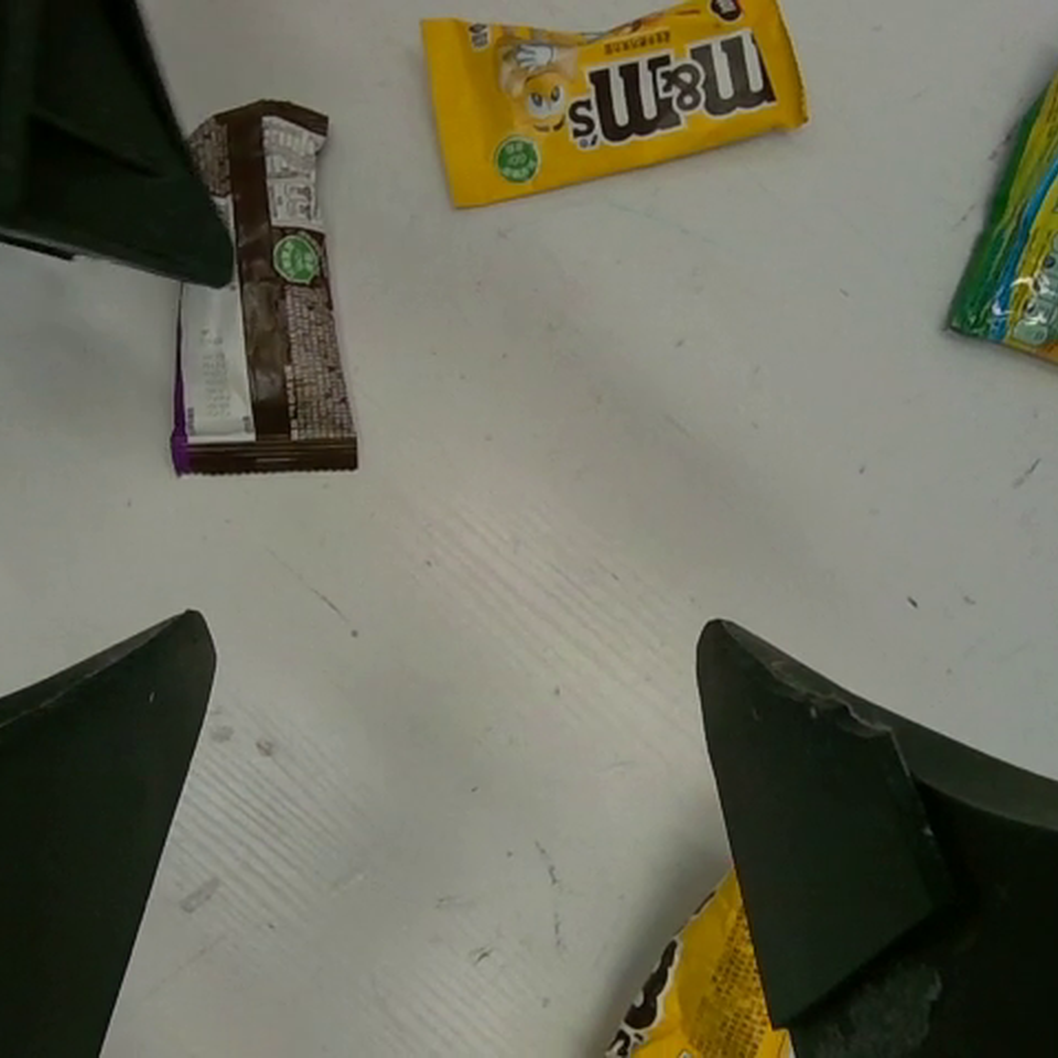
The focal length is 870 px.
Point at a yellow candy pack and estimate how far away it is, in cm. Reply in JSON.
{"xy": [541, 109], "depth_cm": 31.0}
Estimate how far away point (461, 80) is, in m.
0.311
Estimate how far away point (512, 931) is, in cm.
28.8
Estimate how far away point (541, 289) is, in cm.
31.9
